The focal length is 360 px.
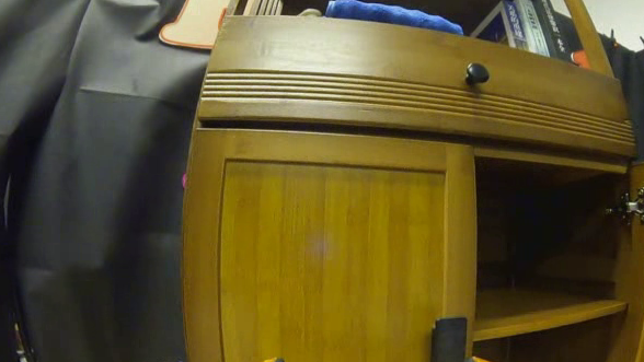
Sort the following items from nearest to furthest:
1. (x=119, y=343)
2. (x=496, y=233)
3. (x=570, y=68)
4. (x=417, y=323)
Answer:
(x=417, y=323), (x=570, y=68), (x=119, y=343), (x=496, y=233)

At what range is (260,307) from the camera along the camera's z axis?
0.892ft

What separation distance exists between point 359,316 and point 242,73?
27.1 cm

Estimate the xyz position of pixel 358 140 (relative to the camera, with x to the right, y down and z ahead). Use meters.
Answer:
(0.032, -0.041, 0.306)

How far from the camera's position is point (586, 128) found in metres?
0.327

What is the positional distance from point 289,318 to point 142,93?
0.562 meters

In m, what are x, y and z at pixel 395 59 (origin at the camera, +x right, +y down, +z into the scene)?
(0.071, -0.141, 0.330)

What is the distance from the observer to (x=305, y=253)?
285 millimetres

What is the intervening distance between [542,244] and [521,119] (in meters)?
0.341

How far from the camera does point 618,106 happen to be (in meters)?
0.341

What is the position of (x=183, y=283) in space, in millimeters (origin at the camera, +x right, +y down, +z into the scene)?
(-120, 95, 268)

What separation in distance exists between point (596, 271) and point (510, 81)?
1.102ft

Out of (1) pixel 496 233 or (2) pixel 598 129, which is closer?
(2) pixel 598 129

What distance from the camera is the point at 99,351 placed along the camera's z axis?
473mm

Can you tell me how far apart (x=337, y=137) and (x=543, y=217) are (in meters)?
0.453

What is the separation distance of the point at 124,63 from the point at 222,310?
59.6cm

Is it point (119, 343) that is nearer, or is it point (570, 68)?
point (570, 68)

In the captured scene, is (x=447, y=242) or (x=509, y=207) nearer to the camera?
(x=447, y=242)

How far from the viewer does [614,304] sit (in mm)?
304

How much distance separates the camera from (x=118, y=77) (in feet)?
1.885

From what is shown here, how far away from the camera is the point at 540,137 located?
1.039ft

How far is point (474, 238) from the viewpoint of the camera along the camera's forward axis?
298mm

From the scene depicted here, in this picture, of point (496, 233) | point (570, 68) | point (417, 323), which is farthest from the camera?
point (496, 233)
